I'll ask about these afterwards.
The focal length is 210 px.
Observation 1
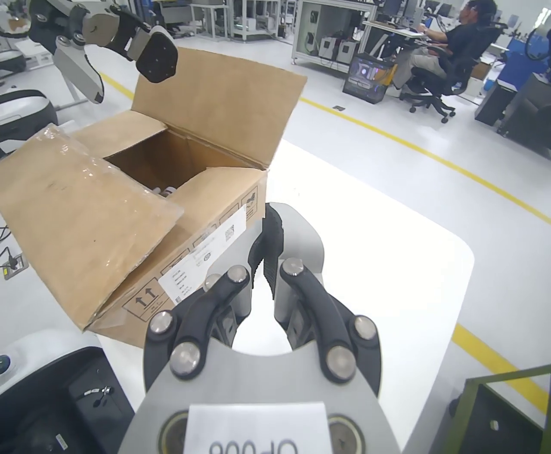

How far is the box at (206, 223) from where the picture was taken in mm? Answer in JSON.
{"answer_mm": 212}
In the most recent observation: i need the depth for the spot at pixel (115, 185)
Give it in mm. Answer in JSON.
{"answer_mm": 207}
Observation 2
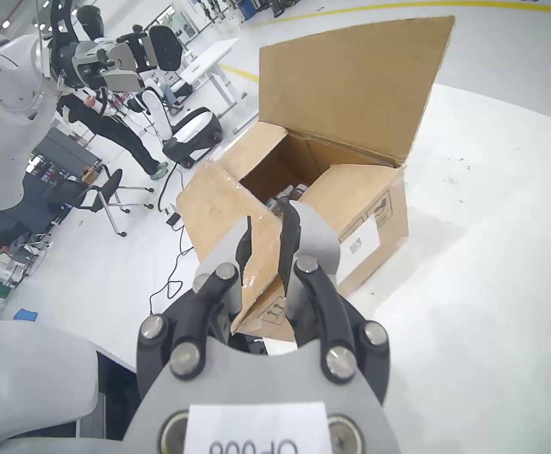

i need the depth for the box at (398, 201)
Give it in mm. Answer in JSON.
{"answer_mm": 224}
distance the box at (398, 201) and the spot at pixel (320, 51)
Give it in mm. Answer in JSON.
{"answer_mm": 192}
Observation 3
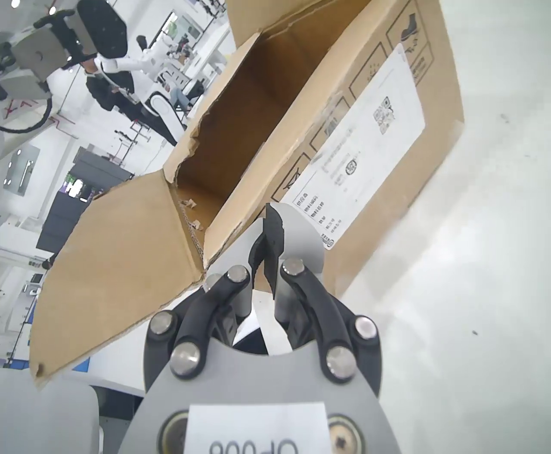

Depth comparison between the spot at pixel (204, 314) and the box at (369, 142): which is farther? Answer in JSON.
{"answer": "box at (369, 142)"}
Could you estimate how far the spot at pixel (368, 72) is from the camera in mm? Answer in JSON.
{"answer_mm": 121}
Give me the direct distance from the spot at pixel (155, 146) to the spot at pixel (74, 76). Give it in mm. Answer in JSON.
{"answer_mm": 2127}
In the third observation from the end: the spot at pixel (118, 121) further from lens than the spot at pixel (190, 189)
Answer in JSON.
{"answer": true}
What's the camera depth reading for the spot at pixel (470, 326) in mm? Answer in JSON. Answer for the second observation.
{"answer_mm": 220}
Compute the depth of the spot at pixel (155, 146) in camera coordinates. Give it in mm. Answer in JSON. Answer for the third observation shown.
{"answer_mm": 4552}
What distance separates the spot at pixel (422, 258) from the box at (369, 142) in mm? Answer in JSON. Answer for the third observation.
{"answer_mm": 119}
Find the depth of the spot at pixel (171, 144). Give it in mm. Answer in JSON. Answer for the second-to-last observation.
{"answer_mm": 2038}
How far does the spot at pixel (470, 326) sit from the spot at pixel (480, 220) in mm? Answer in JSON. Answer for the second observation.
{"answer_mm": 143}
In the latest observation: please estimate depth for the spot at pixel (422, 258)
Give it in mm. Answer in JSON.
{"answer_mm": 182}
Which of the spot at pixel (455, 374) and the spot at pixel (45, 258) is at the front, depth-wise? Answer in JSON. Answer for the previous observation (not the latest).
{"answer": "spot at pixel (455, 374)"}
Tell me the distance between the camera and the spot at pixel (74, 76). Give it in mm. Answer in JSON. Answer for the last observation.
{"answer_mm": 3989}
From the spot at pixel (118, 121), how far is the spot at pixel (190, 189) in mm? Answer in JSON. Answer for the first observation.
{"answer_mm": 201}
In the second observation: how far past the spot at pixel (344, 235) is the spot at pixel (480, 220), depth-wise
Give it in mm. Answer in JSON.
{"answer_mm": 61}
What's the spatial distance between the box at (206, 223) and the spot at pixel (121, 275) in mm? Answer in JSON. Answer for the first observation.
{"answer_mm": 84}
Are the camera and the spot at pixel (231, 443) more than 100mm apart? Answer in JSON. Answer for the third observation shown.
{"answer": false}
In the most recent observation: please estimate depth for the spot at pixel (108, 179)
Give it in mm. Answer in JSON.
{"answer_mm": 4227}
